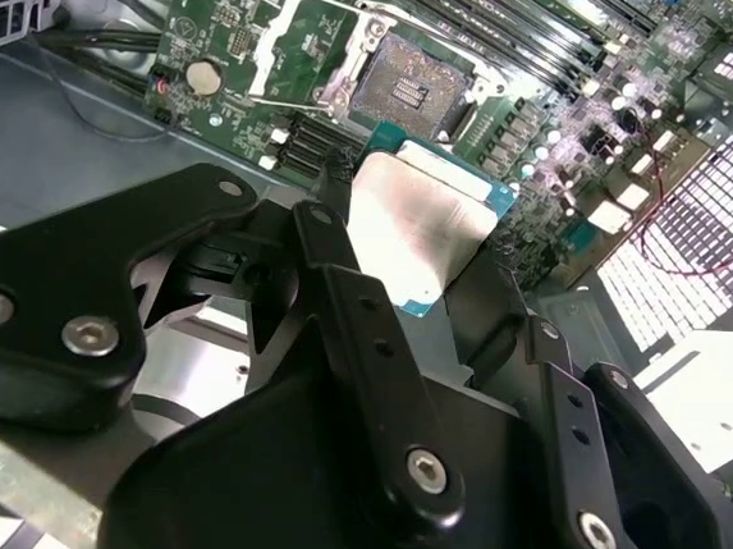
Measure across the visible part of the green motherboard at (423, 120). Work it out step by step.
Real span ≈ 32.0 cm
Opposite edges: (164, 120), (683, 120)
Span in pixels = 683 - 164 = 519 px
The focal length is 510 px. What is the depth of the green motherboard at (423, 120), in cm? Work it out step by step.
Distance = focal length × real span / span in pixels = 510 × 32.0 / 519 = 31.4 cm
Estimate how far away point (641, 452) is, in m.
0.096
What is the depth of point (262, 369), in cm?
9.8
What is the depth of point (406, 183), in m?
0.139
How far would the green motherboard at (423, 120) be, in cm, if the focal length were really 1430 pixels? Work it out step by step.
Distance = focal length × real span / span in pixels = 1430 × 32.0 / 519 = 88.2 cm
